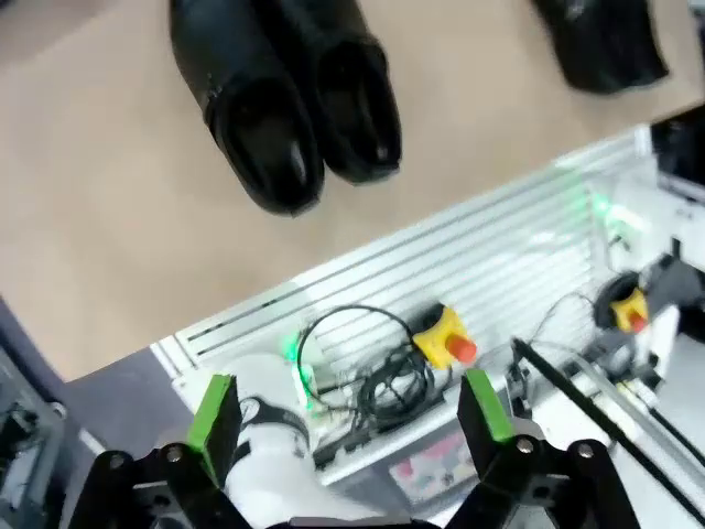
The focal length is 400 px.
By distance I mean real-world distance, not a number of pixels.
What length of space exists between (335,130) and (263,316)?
1.181 ft

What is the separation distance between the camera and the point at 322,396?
616 millimetres

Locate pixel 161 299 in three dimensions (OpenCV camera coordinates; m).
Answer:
(-0.202, 0.030, 0.391)

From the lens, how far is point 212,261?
0.394 m

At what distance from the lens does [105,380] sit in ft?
4.309

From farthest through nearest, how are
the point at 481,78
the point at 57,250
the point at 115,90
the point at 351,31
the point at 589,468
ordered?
the point at 481,78
the point at 57,250
the point at 115,90
the point at 351,31
the point at 589,468

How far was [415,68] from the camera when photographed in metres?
0.377

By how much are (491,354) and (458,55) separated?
57.1cm

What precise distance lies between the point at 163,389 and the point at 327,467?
986mm

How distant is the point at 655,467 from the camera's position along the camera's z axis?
37.0cm

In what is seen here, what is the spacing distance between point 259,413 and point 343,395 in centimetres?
18.7

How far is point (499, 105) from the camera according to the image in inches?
16.44

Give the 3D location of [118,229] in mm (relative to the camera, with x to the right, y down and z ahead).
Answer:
(-233, -41, 352)

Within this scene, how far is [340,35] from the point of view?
0.852ft

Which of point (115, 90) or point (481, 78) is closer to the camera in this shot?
point (115, 90)

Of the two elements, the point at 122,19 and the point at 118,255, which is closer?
the point at 122,19

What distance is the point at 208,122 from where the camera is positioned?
285 millimetres

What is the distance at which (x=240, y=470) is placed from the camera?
41.9cm

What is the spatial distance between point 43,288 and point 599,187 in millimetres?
901

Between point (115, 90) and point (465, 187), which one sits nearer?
point (115, 90)

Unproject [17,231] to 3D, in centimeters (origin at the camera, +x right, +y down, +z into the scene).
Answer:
(-35.2, -4.1, 31.3)

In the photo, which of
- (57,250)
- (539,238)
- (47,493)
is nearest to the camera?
(57,250)

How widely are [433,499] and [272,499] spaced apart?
58.0cm
